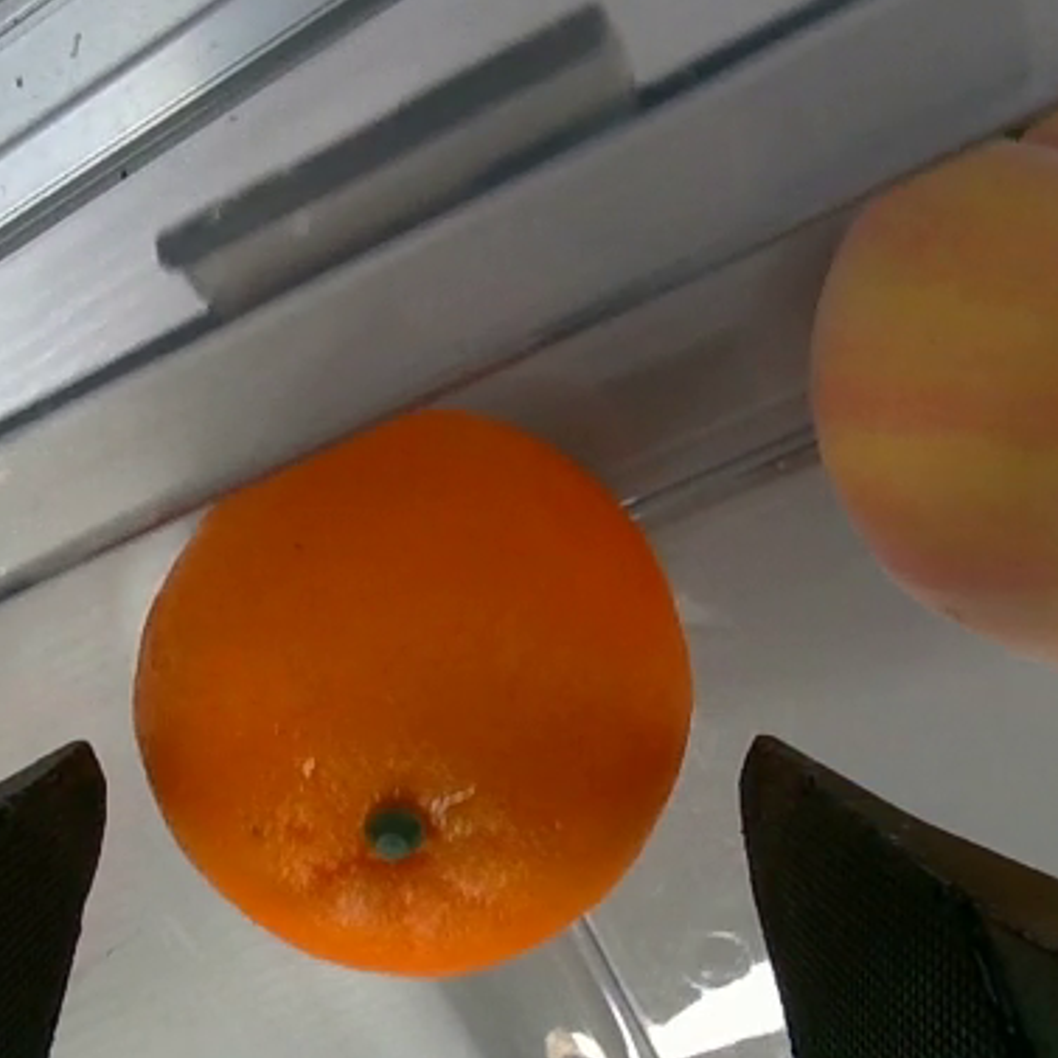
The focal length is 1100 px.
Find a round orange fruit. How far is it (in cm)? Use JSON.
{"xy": [411, 680], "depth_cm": 12.2}
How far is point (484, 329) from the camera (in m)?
0.174
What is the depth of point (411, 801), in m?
0.124
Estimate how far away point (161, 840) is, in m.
0.223
